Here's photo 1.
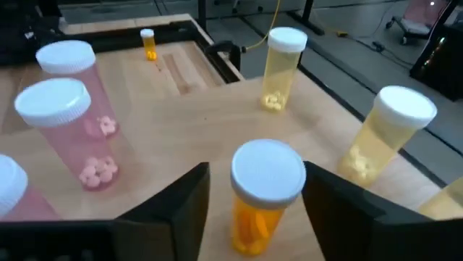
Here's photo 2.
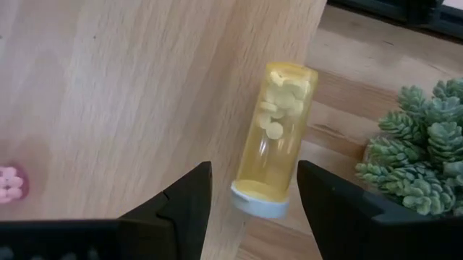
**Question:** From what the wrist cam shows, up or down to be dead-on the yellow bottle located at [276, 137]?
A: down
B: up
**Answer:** B

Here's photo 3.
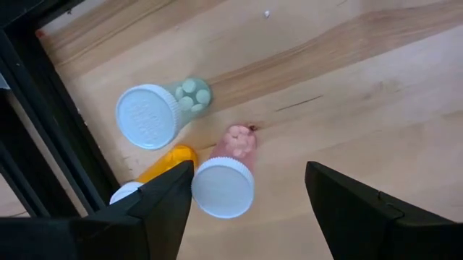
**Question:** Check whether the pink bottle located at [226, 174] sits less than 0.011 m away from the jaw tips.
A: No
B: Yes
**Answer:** A

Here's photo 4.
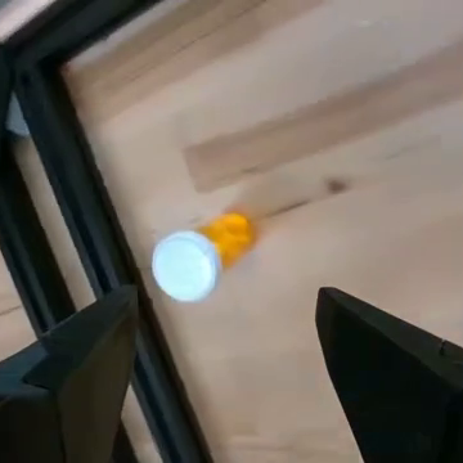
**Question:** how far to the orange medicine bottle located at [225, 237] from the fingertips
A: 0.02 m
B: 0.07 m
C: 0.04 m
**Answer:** B

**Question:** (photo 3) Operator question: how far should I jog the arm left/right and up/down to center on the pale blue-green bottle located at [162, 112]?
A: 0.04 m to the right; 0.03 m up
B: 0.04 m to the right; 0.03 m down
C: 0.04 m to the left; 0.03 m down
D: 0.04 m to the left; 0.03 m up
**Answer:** D

